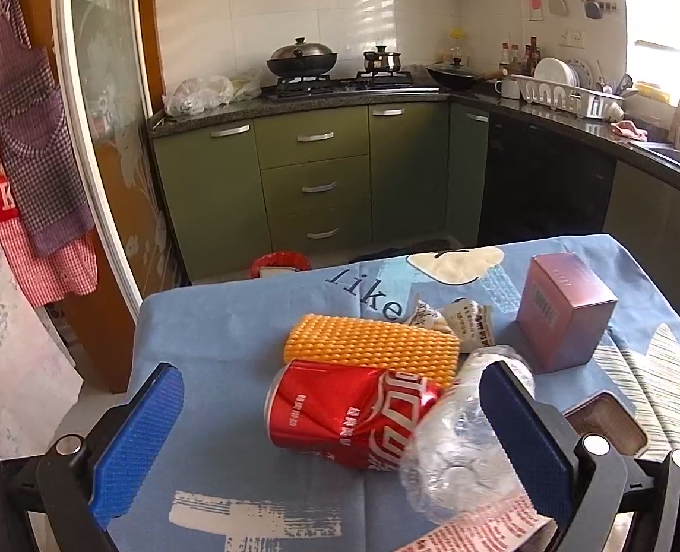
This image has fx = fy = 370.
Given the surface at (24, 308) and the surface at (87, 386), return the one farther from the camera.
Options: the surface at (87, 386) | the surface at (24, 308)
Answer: the surface at (87, 386)
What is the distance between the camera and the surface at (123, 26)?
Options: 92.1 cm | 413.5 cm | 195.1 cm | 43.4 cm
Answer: 92.1 cm
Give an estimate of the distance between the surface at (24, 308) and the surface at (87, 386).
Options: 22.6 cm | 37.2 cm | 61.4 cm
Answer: 61.4 cm
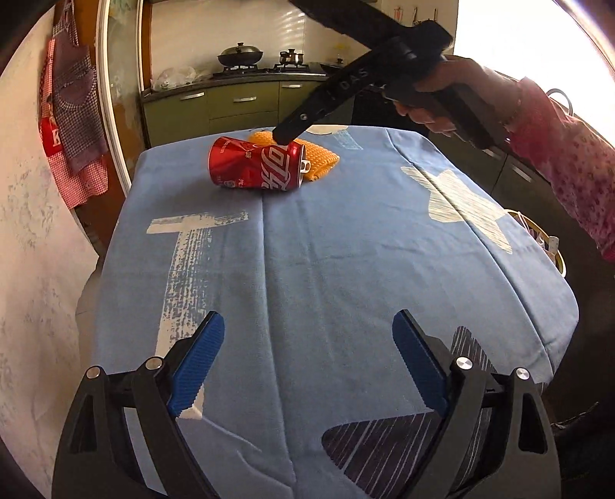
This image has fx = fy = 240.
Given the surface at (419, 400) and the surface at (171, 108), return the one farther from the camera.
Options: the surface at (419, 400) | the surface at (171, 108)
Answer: the surface at (171, 108)
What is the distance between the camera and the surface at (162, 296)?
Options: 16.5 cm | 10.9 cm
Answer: 16.5 cm
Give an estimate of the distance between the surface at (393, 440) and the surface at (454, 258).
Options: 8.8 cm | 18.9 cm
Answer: 18.9 cm
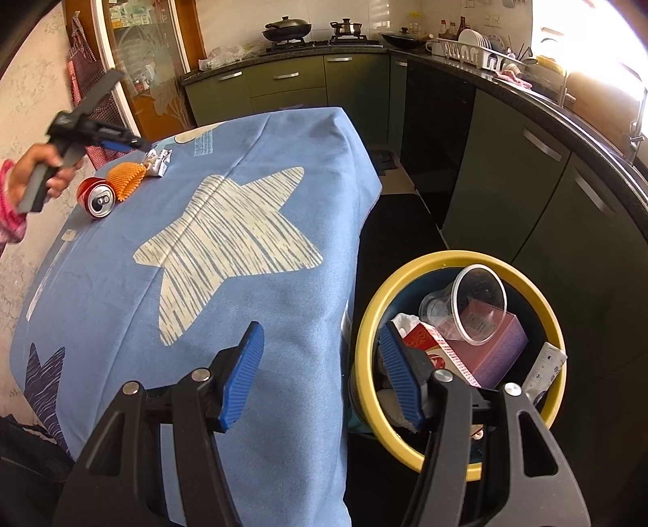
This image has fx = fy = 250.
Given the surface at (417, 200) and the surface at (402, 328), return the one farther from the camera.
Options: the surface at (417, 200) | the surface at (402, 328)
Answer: the surface at (417, 200)
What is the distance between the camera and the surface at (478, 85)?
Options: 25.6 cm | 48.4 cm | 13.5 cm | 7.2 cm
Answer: 48.4 cm
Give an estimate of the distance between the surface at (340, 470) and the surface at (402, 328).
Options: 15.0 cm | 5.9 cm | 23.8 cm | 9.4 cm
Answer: 15.0 cm
